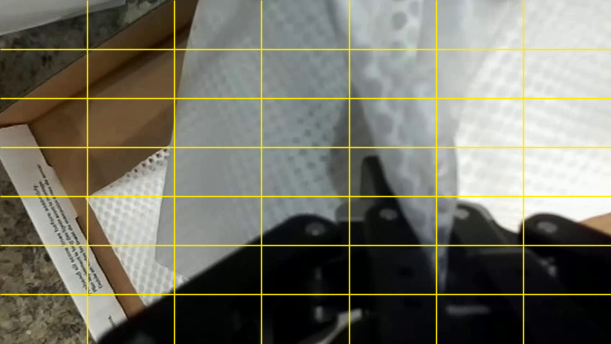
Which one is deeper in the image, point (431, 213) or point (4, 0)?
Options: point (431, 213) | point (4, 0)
point (4, 0)
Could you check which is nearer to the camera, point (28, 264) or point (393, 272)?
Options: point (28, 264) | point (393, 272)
point (393, 272)
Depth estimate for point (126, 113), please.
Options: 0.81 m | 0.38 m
0.38 m
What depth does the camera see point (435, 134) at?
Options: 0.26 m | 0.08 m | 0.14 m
0.14 m
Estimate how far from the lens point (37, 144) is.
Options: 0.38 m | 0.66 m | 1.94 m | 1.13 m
0.38 m
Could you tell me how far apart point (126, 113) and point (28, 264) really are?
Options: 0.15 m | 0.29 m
0.15 m
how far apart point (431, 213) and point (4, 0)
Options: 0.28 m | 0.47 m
0.28 m
